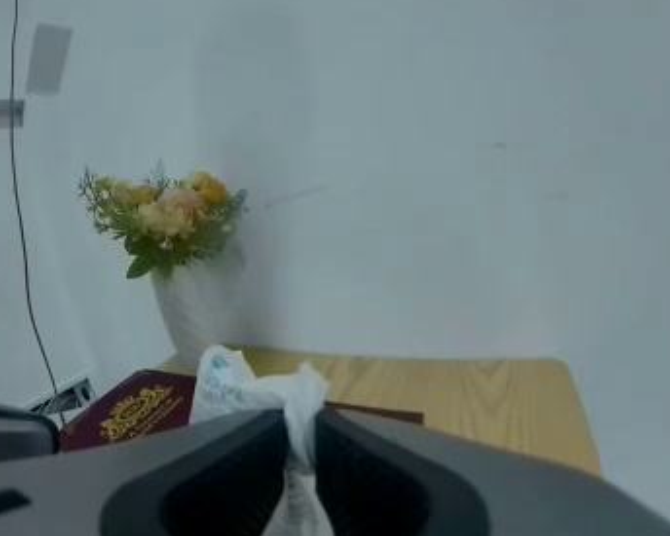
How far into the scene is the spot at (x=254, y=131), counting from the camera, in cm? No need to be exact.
36 centimetres.
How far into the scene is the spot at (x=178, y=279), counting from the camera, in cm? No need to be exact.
37 centimetres.
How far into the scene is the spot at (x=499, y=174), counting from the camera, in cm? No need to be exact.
28 centimetres.
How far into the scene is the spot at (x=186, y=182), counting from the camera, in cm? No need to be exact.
39 centimetres.
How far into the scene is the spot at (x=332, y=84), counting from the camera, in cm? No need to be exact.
31 centimetres.
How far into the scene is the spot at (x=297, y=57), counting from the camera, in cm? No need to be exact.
31 centimetres.
